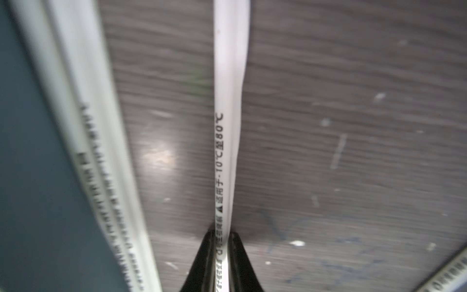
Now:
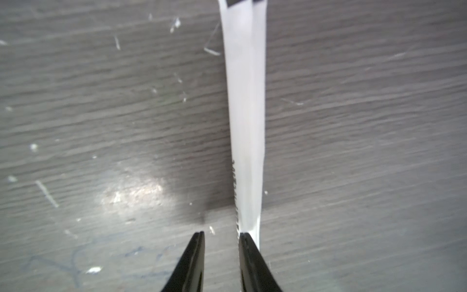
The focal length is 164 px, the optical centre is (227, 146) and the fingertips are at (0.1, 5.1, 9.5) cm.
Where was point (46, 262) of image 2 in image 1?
[265, 219]
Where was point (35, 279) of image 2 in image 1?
[240, 231]
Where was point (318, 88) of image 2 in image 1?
out of view
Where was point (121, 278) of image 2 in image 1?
[310, 260]
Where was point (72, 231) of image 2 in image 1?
[318, 198]
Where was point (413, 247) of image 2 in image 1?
out of view
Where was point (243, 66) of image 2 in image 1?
out of view
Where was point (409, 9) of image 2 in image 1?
out of view
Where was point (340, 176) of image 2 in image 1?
out of view
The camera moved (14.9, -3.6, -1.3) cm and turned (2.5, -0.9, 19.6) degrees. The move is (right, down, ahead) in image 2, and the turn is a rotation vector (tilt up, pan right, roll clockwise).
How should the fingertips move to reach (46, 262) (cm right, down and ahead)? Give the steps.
In image 1: (265, 219)
Lens distortion: small
Without the rotation = (265, 219) rotated by (-2.5, 0.9, -19.6) degrees = (293, 210)
Parallax in x = 293 - 46 = 247 px
Pixels from centre = 293 - 227 = 66 px
Depth = (focal length × move right - pixels from centre × move ahead) / parallax = (164 × 14.9 - 66 × (-1.3)) / 247 = (2443.6 - (-85.8)) / 247 = 2529.4 / 247 = 10.2 cm
Right of the camera ≈ -11.3 cm
Down from the camera ≈ 6.8 cm
Offset = (right, down, depth) - fingertips = (-11.3, 6.8, 10.2) - (0.1, 5.1, 9.5) = (-11.4, 1.7, 0.7) cm
Between the fingers? no
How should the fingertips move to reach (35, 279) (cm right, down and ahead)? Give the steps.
In image 1: (240, 231)
Lens distortion: small
Without the rotation = (240, 231) rotated by (-2.5, 0.9, -19.6) degrees = (273, 230)
Parallax in x = 273 - 35 = 238 px
Pixels from centre = 273 - 227 = 46 px
Depth = (focal length × move right - pixels from centre × move ahead) / parallax = (164 × 14.9 - 46 × (-1.3)) / 238 = (2443.6 - (-59.8)) / 238 = 2503.4 / 238 = 10.5 cm
Right of the camera ≈ -12.4 cm
Down from the camera ≈ 8.0 cm
Offset = (right, down, depth) - fingertips = (-12.4, 8.0, 10.5) - (0.1, 5.1, 9.5) = (-12.5, 2.9, 1.0) cm
Between the fingers? no
